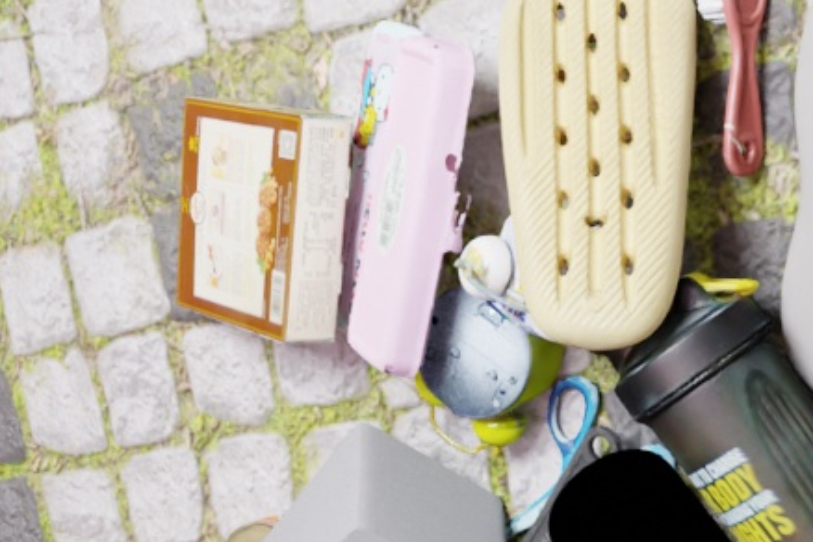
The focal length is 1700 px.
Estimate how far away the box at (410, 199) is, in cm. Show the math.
Endpoints: (421, 31), (392, 376)
Physical span ≈ 21.3 cm
Span in the image = sqrt((421 - 392)^2 + (376 - 31)^2) = 346 px
Distance from the camera = focal length * physical span / span in the image = 1700 * 21.3 / 346 = 104.7 cm
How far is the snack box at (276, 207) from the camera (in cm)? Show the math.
Endpoints: (265, 108), (265, 338)
Physical span ≈ 15.0 cm
Span in the image = 338 - 108 = 230 px
Distance from the camera = focal length * physical span / span in the image = 1700 * 15.0 / 230 = 110.9 cm
